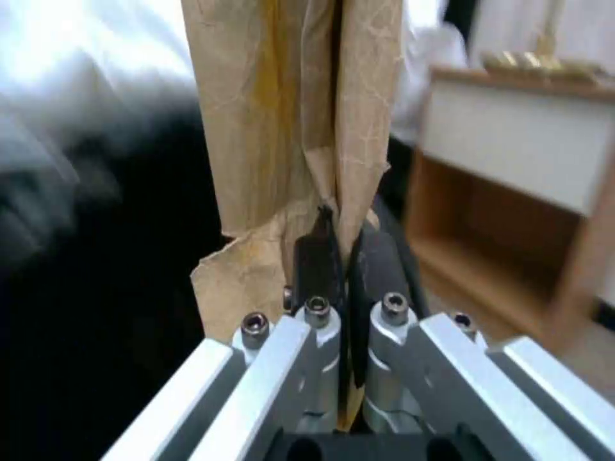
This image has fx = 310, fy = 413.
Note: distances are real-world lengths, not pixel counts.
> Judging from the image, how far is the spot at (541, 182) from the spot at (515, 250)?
37.8 centimeters.
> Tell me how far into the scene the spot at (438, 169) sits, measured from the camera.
89.9 centimeters.
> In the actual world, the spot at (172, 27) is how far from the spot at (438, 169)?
73.0 centimeters.
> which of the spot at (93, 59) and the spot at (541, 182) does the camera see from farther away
The spot at (541, 182).
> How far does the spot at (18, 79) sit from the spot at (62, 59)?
4.7 centimeters.
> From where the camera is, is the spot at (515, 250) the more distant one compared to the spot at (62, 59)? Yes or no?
Yes.
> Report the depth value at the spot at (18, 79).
36.7 centimeters.
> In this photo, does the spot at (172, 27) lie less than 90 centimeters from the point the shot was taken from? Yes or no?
Yes.
